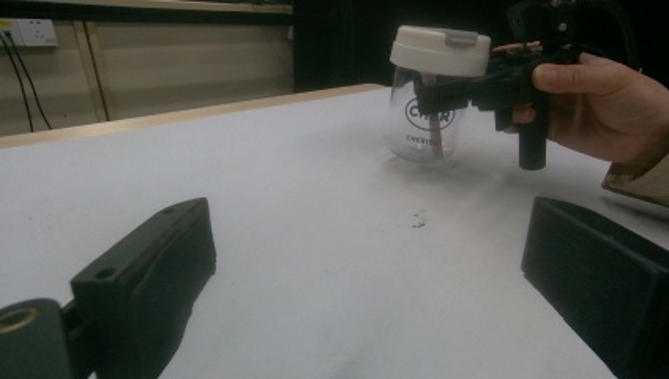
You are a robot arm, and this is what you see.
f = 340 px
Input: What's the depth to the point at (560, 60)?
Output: About 0.264 metres
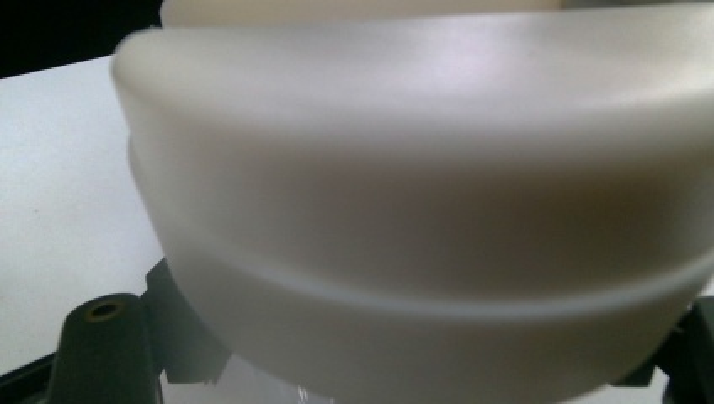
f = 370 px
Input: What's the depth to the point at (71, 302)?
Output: About 0.145 metres
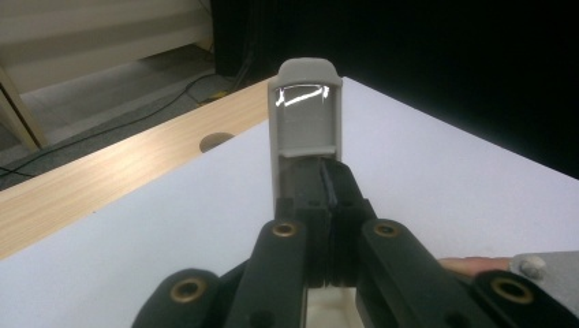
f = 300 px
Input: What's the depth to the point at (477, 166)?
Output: About 0.356 metres
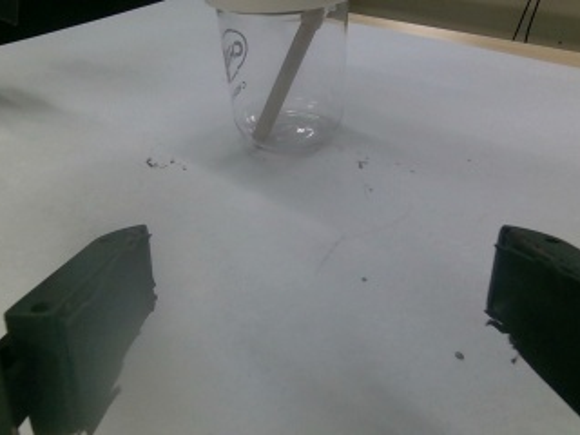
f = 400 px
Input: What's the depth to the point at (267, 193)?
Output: About 0.221 metres
